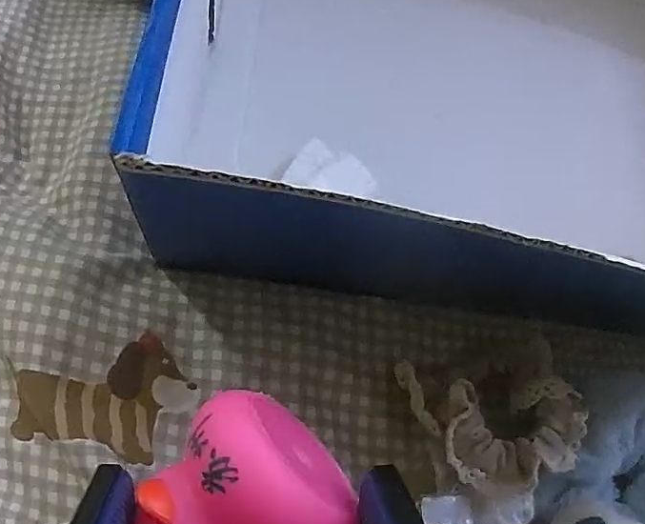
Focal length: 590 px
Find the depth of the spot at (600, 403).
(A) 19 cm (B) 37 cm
(A)
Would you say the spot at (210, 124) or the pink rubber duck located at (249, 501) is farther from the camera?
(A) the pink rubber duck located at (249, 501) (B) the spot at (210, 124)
(B)
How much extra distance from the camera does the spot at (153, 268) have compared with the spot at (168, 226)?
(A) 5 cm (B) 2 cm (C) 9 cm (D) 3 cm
(A)
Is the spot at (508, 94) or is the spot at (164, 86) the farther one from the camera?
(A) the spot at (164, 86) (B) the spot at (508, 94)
(B)
